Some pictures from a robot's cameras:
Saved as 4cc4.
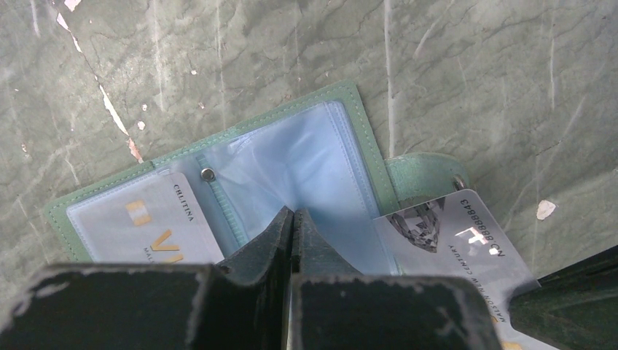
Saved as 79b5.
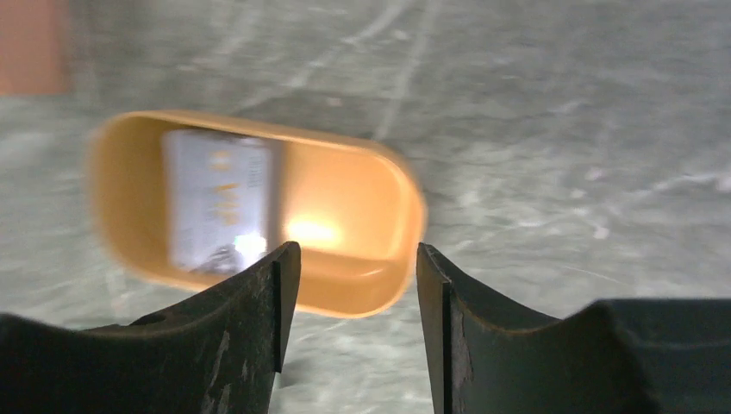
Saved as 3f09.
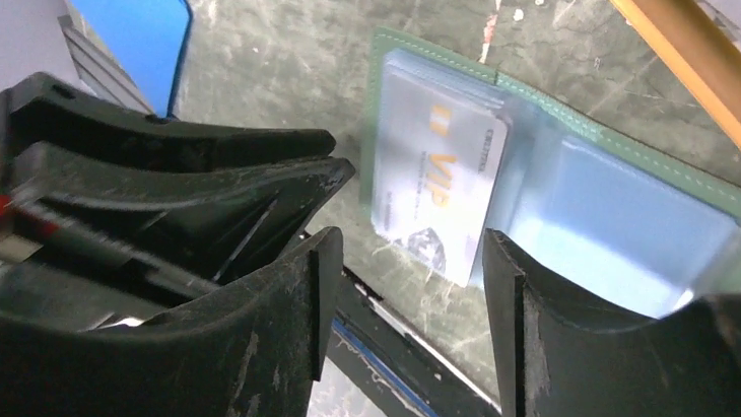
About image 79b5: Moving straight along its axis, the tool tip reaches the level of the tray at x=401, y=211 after 7.2 centimeters.
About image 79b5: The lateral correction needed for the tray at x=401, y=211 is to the right.
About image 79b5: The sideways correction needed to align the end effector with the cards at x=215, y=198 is 8.7 centimeters left.
